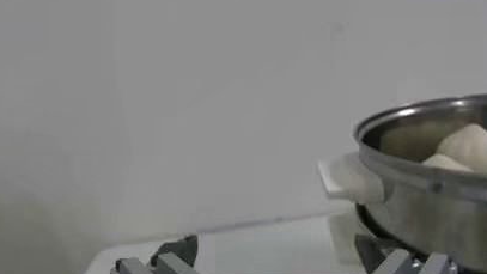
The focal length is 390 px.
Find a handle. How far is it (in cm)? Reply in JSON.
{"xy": [353, 183], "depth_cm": 31.4}
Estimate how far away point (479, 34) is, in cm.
65.7
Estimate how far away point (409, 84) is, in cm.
66.9
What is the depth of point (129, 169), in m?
0.671
